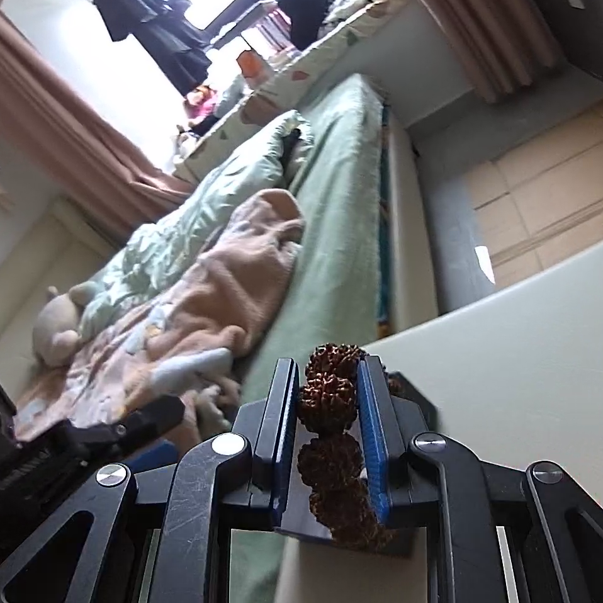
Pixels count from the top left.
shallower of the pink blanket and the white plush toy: The pink blanket.
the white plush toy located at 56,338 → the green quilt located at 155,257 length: 623 millimeters.
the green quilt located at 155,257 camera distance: 1110 millimeters.
